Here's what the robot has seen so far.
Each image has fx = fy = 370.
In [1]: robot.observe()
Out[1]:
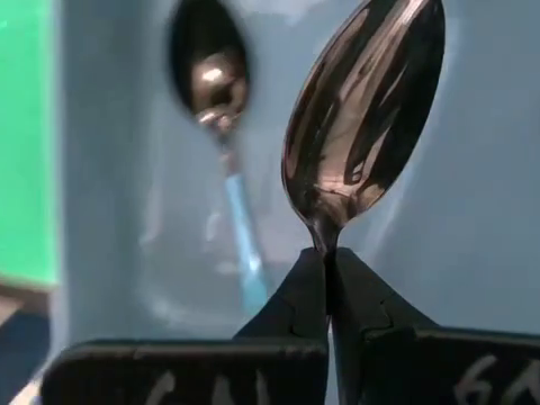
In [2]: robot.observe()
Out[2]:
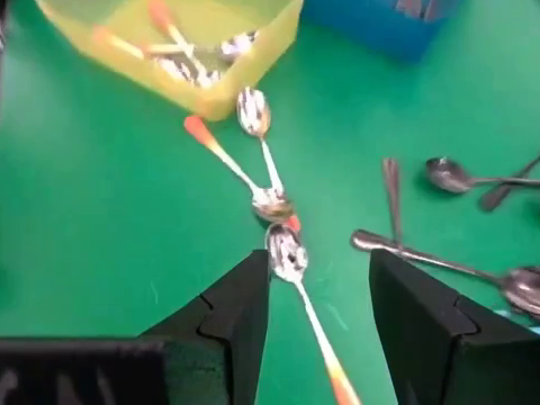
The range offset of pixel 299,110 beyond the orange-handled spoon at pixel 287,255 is 8.8 centimetres.
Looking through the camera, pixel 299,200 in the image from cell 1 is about 10.0 centimetres away.
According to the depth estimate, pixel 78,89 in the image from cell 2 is 45.2 centimetres from the camera.
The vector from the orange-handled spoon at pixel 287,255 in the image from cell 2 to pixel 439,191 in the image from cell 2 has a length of 17.2 centimetres.
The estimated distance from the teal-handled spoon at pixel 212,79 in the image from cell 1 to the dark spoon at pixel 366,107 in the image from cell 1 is 11.4 centimetres.
